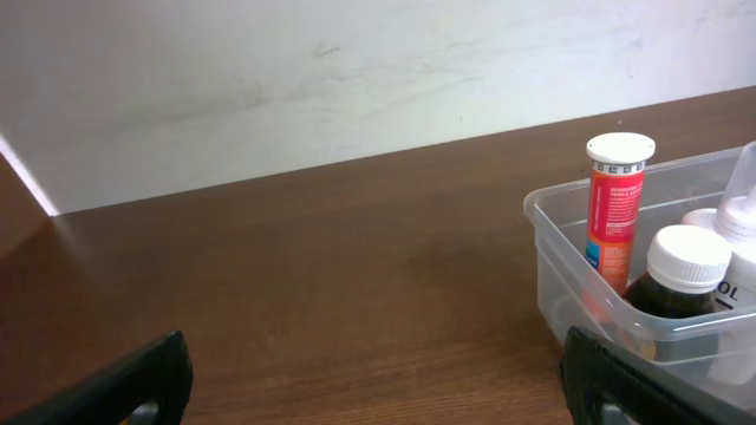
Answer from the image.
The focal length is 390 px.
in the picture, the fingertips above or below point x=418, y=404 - above
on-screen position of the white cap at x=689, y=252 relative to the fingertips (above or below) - above
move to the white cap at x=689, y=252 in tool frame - 14.4 cm to the right, 2.1 cm down, 7.9 cm forward
